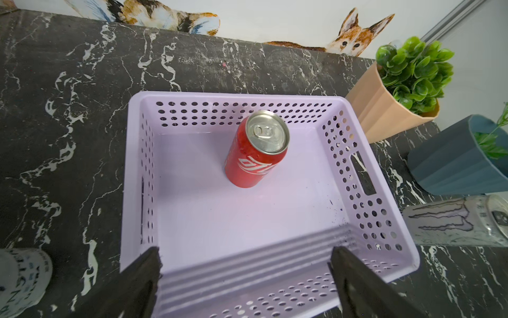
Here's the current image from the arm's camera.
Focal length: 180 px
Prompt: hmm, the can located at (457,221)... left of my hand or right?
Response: right

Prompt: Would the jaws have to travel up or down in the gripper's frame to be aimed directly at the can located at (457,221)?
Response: down

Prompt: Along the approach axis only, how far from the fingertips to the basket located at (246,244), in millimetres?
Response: about 113mm

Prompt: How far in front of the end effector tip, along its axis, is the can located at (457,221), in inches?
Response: about 4.6in

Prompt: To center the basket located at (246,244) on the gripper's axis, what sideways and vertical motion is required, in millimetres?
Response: left by 4mm; down by 136mm

